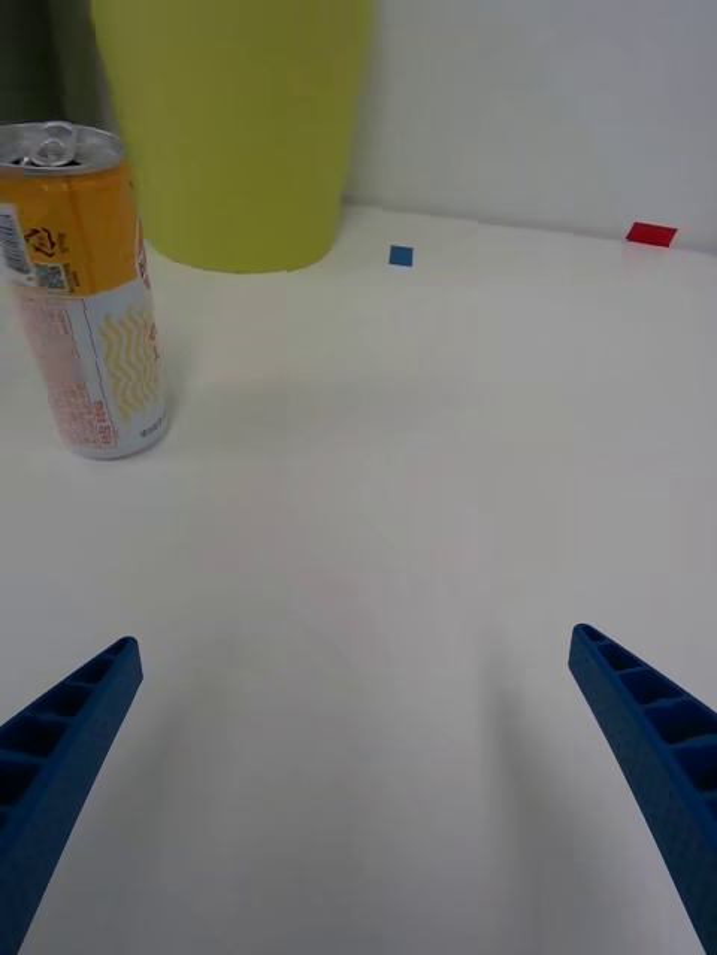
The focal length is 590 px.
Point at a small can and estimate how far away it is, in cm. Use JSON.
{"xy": [70, 230], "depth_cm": 20.1}
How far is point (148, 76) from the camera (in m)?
0.348
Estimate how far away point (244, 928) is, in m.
0.159
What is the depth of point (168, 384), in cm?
33.1
